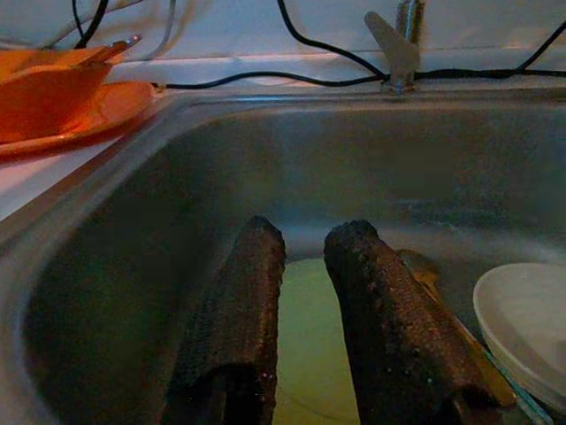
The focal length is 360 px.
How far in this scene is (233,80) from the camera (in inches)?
17.91

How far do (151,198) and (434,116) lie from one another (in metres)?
0.295

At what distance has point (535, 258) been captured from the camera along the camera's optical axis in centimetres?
37.5

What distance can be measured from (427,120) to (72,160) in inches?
13.31

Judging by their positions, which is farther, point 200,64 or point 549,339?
point 200,64

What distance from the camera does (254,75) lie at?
44.9 cm

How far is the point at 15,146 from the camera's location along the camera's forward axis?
0.872ft

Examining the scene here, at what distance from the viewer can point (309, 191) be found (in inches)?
16.20

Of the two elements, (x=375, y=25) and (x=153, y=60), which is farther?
(x=153, y=60)

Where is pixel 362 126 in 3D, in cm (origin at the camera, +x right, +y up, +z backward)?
(8.7, 8.9, -38.2)

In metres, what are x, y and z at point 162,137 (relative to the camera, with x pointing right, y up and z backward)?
(-0.107, 0.063, -0.315)

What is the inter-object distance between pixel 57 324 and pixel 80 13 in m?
0.416

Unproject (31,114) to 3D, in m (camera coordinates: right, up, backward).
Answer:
(-0.192, 0.072, -0.269)

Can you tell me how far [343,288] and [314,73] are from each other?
1.332ft

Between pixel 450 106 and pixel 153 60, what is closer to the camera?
pixel 450 106

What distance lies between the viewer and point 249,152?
0.383 metres

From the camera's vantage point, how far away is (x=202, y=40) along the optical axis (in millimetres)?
444

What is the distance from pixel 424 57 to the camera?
43.1 cm

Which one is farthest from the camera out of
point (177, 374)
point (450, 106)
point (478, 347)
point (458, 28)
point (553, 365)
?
point (458, 28)

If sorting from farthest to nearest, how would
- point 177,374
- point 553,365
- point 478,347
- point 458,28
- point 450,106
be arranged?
point 458,28 → point 450,106 → point 478,347 → point 553,365 → point 177,374

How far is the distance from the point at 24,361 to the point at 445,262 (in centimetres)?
38.2

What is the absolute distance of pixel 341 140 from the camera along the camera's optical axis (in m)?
0.389

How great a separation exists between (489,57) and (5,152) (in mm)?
509
